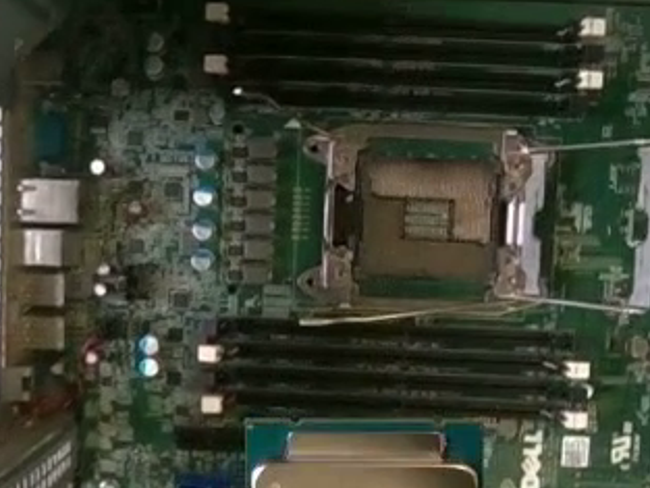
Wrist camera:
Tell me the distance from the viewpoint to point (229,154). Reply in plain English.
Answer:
From the viewpoint of this photo, point (229,154) is 345 millimetres away.
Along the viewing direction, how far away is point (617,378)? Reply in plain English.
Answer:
Point (617,378) appears at a camera distance of 347 millimetres.
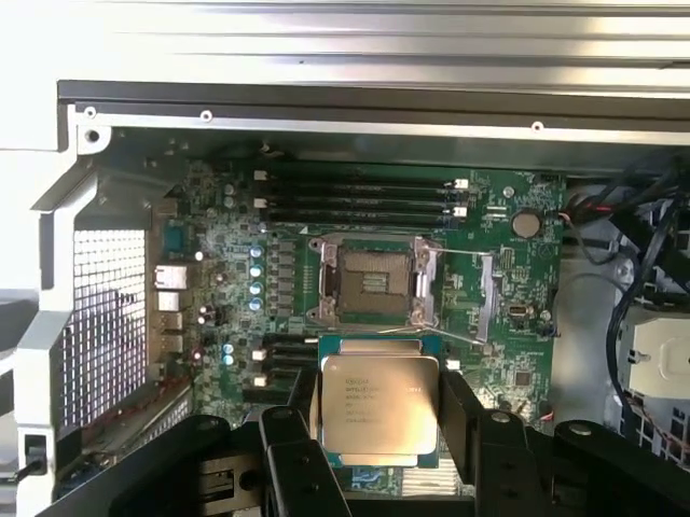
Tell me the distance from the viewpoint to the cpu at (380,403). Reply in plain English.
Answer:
From the viewpoint of this photo, the cpu at (380,403) is 138 millimetres away.
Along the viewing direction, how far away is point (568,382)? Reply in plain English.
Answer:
Point (568,382) appears at a camera distance of 349 millimetres.
